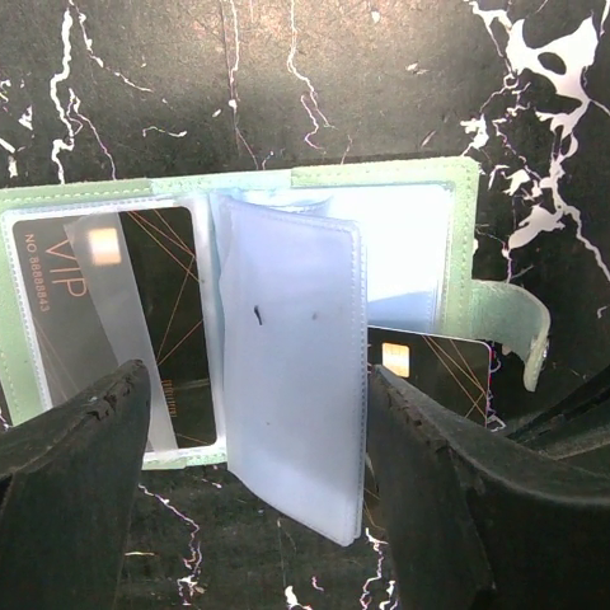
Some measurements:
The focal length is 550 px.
Is the black VIP credit card near (159, 231) positioned to the left or right of the gripper in this frame?

Left

how much further does the gripper need to advance to be level with the black VIP credit card near (159, 231)
No need to be exact. Don't use digits.

Two inches

